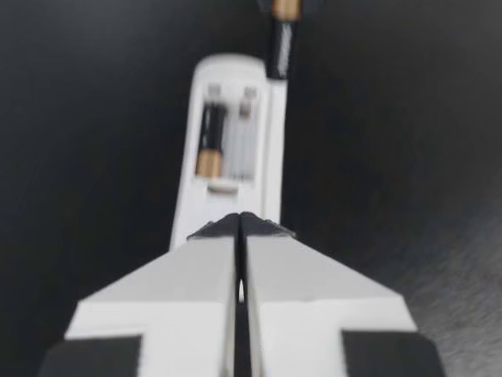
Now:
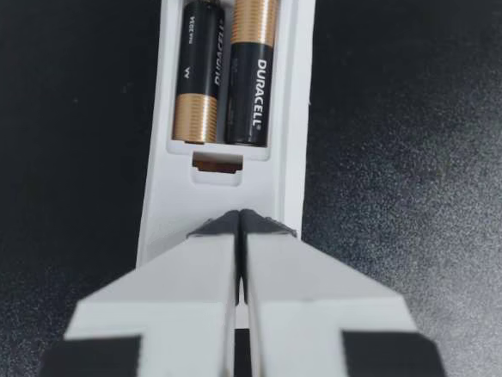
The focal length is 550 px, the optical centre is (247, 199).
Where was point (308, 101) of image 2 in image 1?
[281, 162]
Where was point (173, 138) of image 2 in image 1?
[195, 174]
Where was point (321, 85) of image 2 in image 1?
[290, 154]
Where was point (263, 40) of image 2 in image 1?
[251, 121]
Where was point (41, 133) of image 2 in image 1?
[108, 183]
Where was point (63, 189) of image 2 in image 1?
[120, 217]
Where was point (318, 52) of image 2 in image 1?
[287, 135]
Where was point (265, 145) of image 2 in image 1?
[253, 180]
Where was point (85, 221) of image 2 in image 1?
[133, 237]
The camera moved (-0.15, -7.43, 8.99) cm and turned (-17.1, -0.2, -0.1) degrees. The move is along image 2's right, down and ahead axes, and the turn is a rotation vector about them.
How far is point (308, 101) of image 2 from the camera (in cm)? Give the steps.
Same point in image 1: (281, 162)
Lens distortion: small
Without the rotation = (281, 162) rotated by (17.1, 0.2, 0.1) degrees = (286, -12)
Shift in y = -12 - 101 = -113 px
Pixels from centre = -12 - 199 = -211 px
Depth = (focal length * move down - pixels from centre * move ahead) / shift = (550 * (-7.43) - (-211) * 8.99) / (-113) = (-4086.5 - (-1896.89)) / (-113) = -2189.61 / (-113) = 19.4 cm
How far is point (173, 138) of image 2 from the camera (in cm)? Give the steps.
Same point in image 1: (195, 174)
Lens distortion: small
Without the rotation = (195, 174) rotated by (17.1, 0.2, 0.1) degrees = (194, 2)
Shift in y = 2 - 138 = -136 px
Pixels from centre = 2 - 199 = -197 px
Depth = (focal length * move down - pixels from centre * move ahead) / shift = (550 * (-7.43) - (-197) * 8.99) / (-136) = (-4086.5 - (-1771.03)) / (-136) = -2315.47 / (-136) = 17.0 cm
